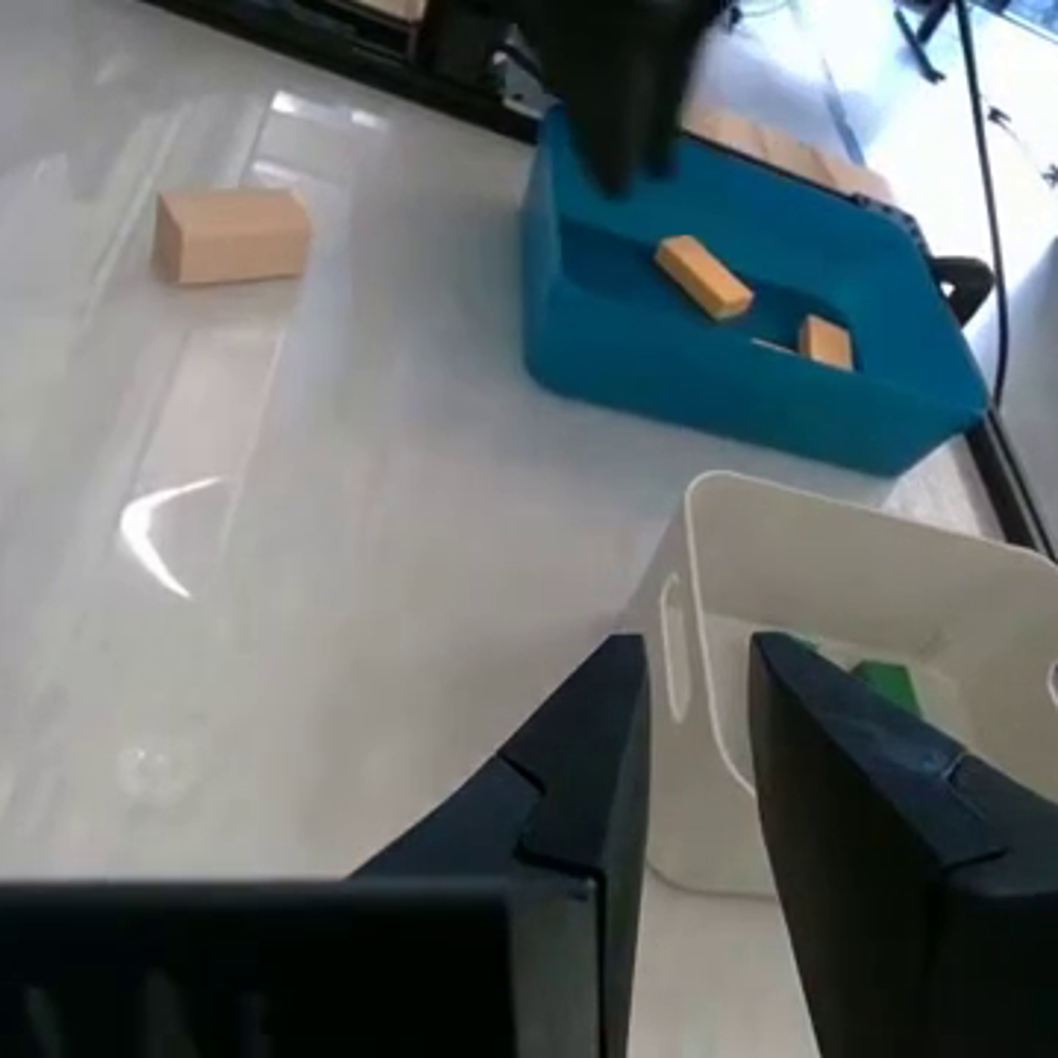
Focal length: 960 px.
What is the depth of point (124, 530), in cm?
33.4
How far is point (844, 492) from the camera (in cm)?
52.0
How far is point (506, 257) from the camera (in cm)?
52.9
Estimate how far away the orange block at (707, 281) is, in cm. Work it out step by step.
Actual size: about 6.3 cm
Edges: (665, 239), (740, 314)
Apparent size = sqrt((740 - 665)^2 + (314 - 239)^2) = 106 px
Depth = focal length * actual size / apparent size = 960 * 6.3 / 106 = 57.1 cm
